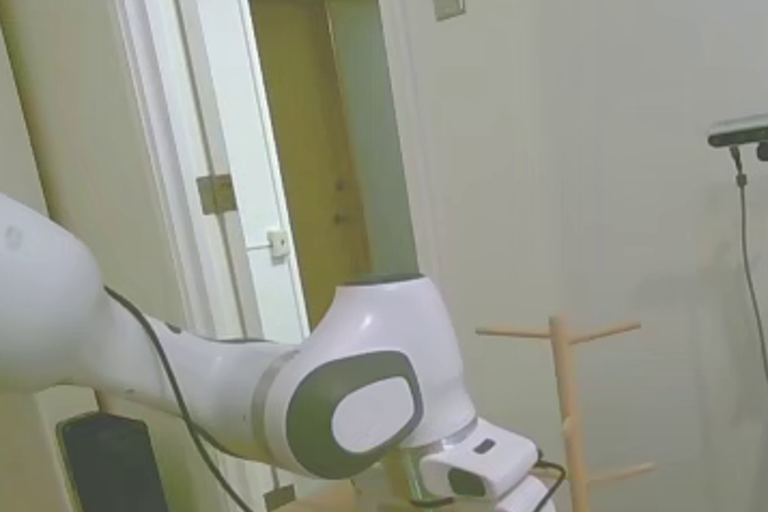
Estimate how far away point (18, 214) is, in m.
0.45
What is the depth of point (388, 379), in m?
0.60
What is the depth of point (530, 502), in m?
0.66
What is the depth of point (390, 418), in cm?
60.2
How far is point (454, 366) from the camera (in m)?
0.66
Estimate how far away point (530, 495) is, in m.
0.66
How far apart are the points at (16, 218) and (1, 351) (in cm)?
7.0
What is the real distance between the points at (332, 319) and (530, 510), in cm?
20.9
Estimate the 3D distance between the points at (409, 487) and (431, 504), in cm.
2.7
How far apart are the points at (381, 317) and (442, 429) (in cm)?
10.2
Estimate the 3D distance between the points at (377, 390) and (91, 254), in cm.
20.1
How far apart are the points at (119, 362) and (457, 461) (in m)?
0.25
